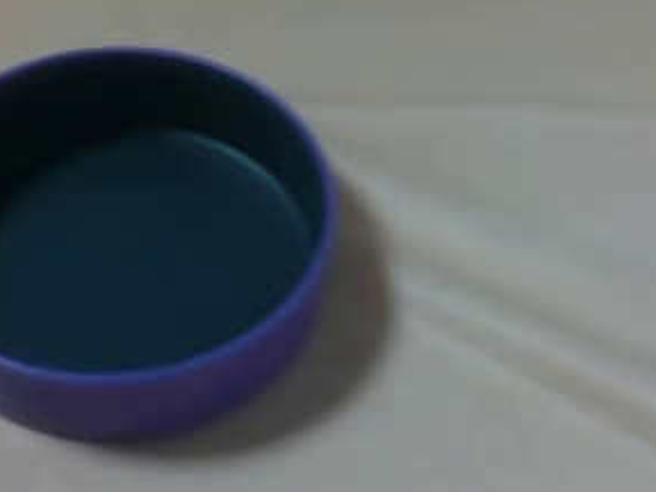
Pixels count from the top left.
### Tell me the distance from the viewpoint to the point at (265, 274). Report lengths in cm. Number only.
47.7

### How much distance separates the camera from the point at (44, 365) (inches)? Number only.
17.6

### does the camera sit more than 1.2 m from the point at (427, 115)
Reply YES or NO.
NO

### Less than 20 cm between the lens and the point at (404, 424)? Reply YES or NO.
NO

